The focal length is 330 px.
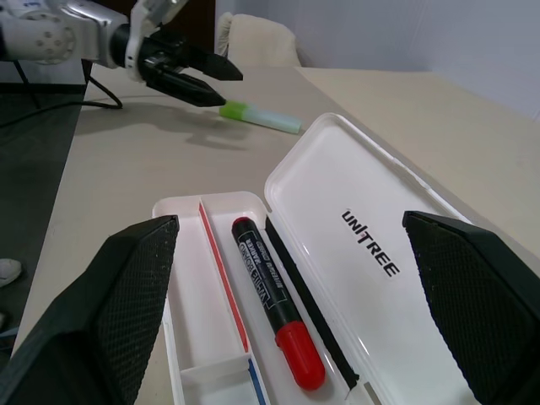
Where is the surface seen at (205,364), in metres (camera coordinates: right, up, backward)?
(-0.033, -0.090, -0.185)

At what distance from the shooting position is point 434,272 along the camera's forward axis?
3.37 inches

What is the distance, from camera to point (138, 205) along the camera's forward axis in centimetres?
28.5

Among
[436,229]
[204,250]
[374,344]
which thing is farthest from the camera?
[204,250]

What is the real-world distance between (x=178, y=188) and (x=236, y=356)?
17.4 cm

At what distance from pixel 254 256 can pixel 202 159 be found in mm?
160

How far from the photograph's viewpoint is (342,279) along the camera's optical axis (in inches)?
8.09

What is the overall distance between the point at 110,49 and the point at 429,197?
344 millimetres

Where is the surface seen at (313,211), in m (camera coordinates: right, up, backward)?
(0.035, -0.006, -0.241)

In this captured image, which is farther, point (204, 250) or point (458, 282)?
point (204, 250)

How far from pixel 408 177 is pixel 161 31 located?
302 mm

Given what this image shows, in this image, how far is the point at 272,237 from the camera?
26.4 cm

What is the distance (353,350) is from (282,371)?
0.140 ft

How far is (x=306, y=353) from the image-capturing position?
0.605 ft

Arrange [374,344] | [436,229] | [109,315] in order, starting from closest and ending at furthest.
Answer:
[109,315] → [436,229] → [374,344]

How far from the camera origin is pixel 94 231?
0.253 meters

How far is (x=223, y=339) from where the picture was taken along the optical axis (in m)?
0.206

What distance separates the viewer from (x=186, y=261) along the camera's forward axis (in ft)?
0.799

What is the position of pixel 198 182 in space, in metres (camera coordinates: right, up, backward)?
(-0.063, 0.019, -0.324)

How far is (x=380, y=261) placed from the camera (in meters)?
0.189

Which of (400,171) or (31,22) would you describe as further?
(31,22)

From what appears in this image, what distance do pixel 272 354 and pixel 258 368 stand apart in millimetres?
12

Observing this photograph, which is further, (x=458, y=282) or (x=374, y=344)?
(x=374, y=344)
